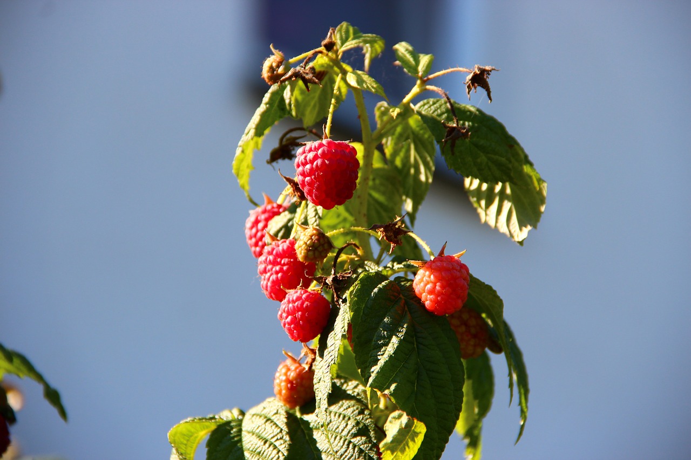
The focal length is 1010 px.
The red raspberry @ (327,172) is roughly 0.7 inches across.
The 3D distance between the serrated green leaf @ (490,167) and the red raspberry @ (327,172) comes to 2.1 inches.
